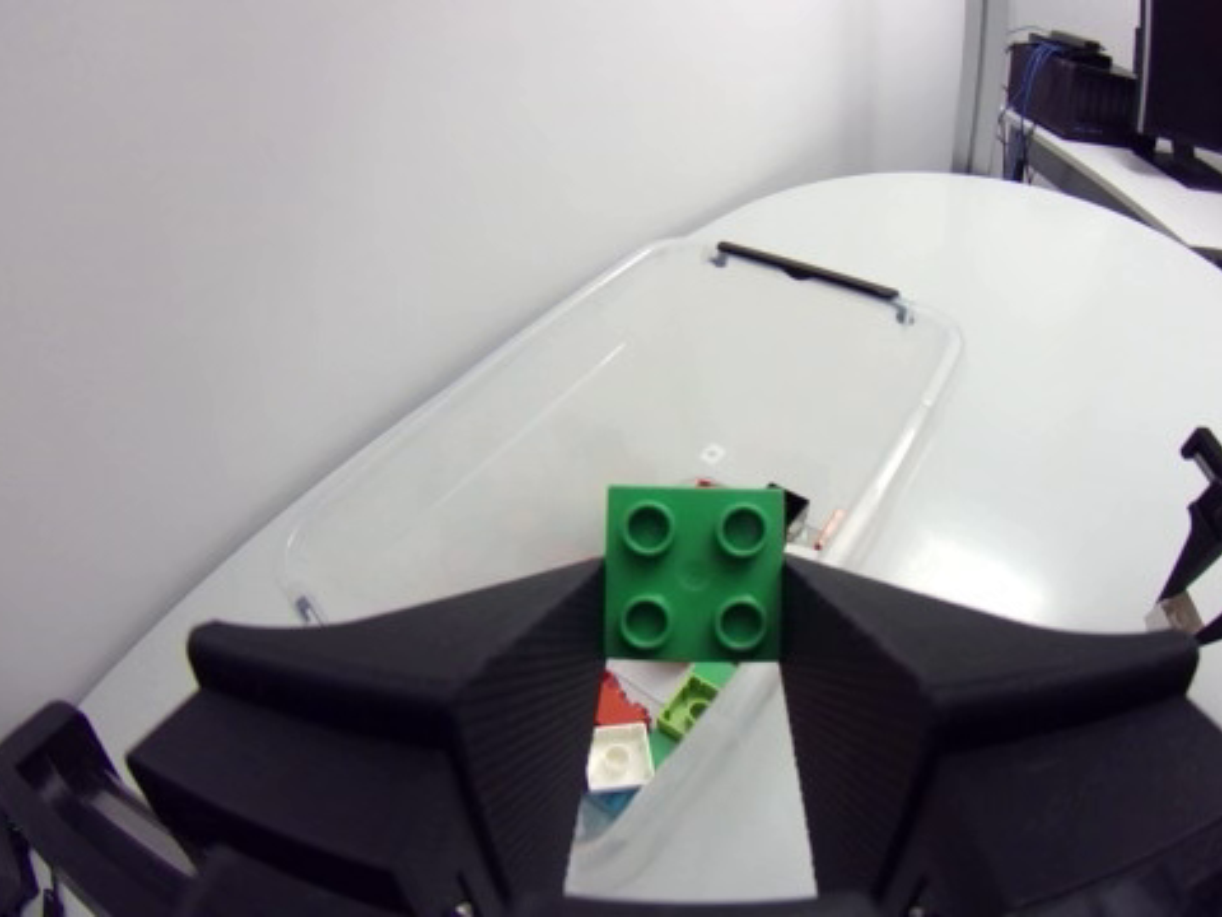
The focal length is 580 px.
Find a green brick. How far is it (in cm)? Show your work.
Position in the image: (696, 536)
Edges: (692, 661), (695, 490)
Size in pixels = sqrt((695 - 692)^2 + (661 - 490)^2) = 171 px
Real size: about 3.0 cm
Depth = focal length * real size / size in pixels = 580 * 3.0 / 171 = 10.2 cm
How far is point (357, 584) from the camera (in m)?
0.22
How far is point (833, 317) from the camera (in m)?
0.29
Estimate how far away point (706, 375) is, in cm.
37.8
